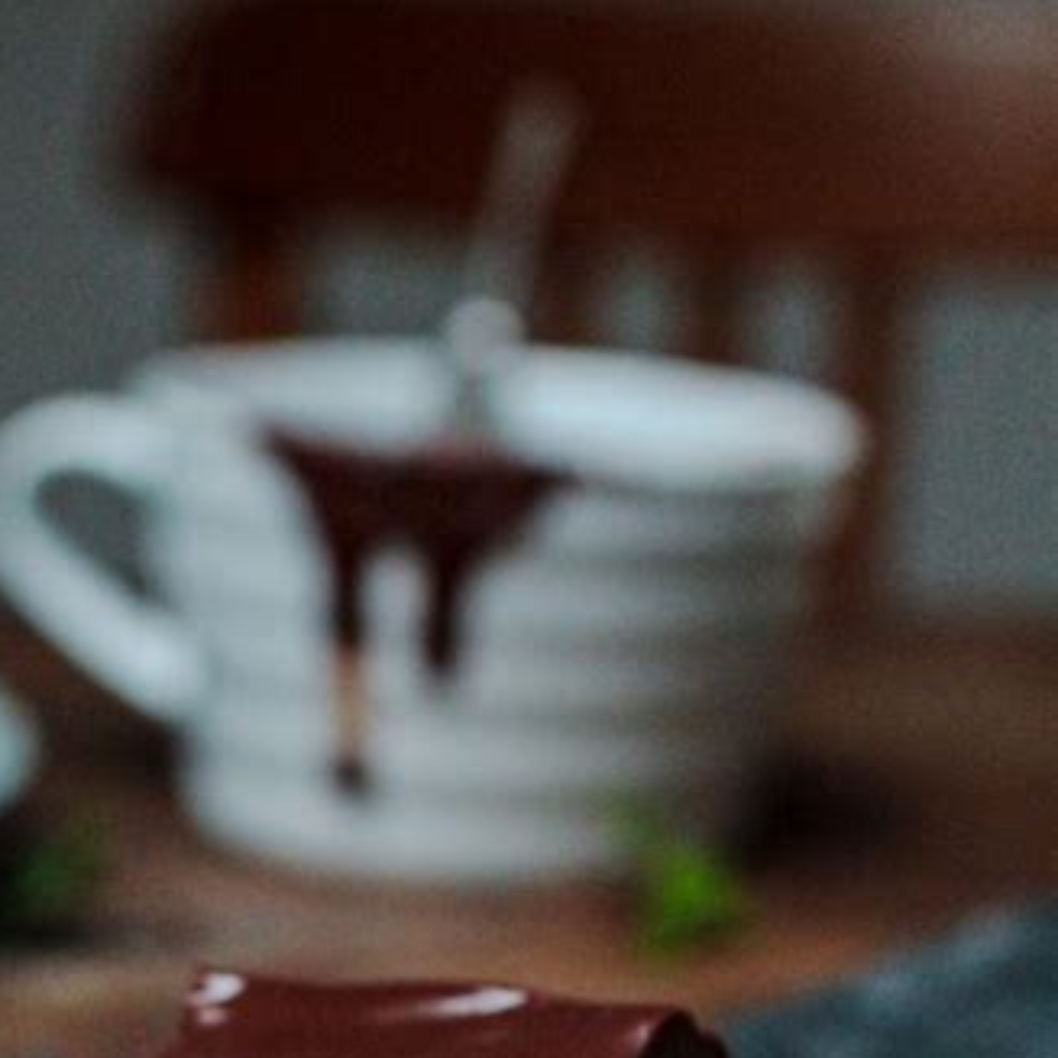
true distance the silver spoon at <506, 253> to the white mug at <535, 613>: 0.267 m.
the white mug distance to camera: 0.625 m.
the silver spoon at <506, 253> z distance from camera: 0.874 m.
